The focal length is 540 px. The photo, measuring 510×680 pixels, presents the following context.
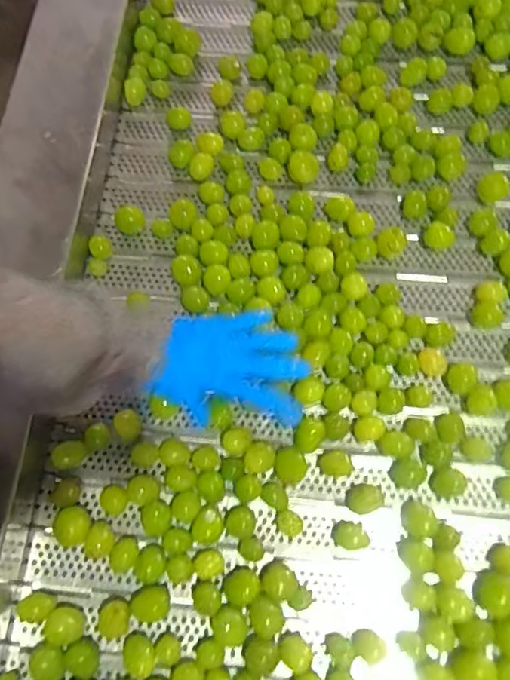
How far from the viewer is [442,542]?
51.1 cm

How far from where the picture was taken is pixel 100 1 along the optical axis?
719mm

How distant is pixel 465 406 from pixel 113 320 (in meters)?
0.37

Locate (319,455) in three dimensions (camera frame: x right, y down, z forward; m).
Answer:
(0.066, 0.118, 0.548)

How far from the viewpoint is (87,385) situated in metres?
0.46

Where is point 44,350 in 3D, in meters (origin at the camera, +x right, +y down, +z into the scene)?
(-0.181, 0.009, 0.462)

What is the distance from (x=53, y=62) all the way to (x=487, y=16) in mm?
568

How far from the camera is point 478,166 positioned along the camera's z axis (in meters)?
0.67

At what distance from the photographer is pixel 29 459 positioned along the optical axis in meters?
0.56

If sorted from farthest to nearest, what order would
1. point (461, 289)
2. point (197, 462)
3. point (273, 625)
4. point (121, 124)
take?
point (121, 124) > point (461, 289) > point (197, 462) > point (273, 625)

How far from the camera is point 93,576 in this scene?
0.52 metres

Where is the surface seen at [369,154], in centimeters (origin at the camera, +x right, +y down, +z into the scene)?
(13.9, -22.6, 65.1)

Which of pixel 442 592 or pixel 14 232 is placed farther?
pixel 14 232

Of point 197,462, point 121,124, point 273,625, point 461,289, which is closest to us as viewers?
point 273,625

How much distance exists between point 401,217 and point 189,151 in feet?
0.88

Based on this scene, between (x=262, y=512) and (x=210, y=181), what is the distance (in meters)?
0.39

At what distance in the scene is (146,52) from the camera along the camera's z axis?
723 mm

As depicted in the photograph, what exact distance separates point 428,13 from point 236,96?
281mm

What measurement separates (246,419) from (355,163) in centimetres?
34.1

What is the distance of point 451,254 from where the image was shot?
2.042 feet

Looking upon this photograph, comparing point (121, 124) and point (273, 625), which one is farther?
point (121, 124)

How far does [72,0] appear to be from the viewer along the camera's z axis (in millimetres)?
731

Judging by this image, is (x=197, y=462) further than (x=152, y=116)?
No
